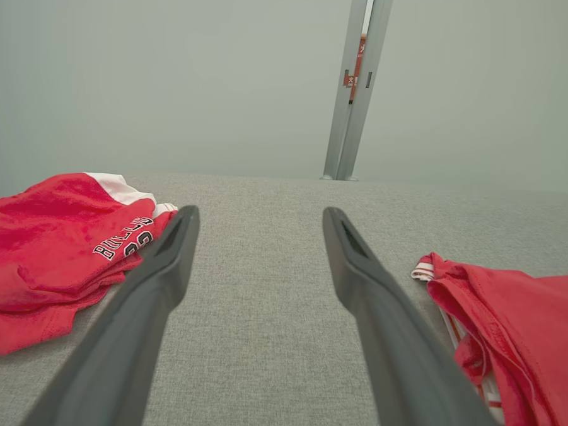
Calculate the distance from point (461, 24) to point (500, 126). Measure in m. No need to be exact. Roughly 0.27 meters.
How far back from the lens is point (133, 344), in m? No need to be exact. Roughly 0.06 meters.
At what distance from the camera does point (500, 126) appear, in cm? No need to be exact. Roughly 78 centimeters.
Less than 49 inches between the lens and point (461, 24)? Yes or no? Yes.
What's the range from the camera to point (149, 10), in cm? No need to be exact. Roughly 59 centimeters.
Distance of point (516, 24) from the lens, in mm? Roughly 661 millimeters.
